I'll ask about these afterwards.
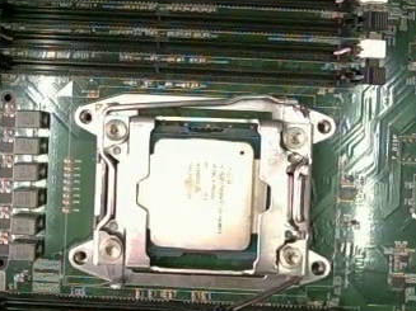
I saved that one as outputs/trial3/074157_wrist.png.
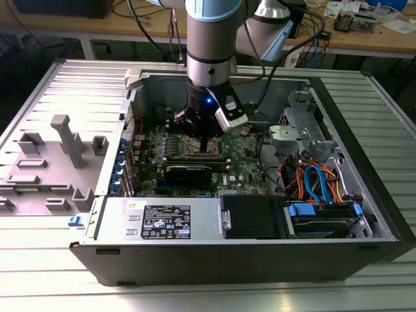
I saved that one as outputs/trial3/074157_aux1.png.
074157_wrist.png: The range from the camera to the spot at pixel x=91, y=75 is 19.6 centimeters.
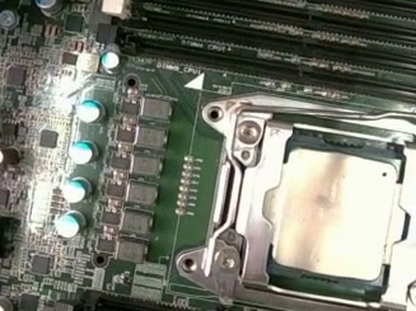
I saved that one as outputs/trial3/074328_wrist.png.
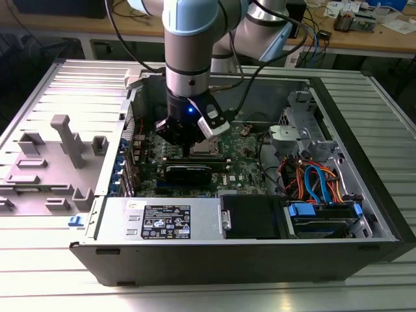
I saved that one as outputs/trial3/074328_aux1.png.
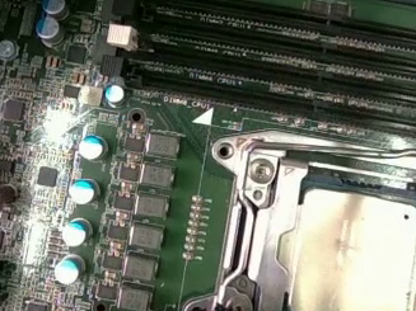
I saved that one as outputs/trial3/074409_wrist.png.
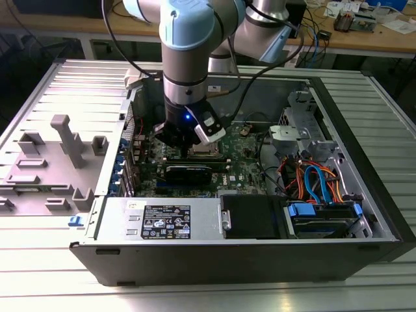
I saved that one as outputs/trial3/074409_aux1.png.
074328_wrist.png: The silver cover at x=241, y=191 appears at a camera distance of 18.1 centimeters.
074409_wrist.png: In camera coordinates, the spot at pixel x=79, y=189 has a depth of 16.4 centimeters.
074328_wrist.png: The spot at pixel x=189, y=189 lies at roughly 18.6 centimeters from the camera.
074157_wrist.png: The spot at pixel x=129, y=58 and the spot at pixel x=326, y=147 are 8.6 centimeters apart.
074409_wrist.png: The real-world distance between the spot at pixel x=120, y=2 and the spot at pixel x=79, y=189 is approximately 6.2 centimeters.
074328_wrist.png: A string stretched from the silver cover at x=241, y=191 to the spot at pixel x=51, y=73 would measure 8.1 centimeters.
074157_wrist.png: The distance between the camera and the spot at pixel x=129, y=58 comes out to 19.6 centimeters.
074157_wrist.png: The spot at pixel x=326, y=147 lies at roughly 20.5 centimeters from the camera.
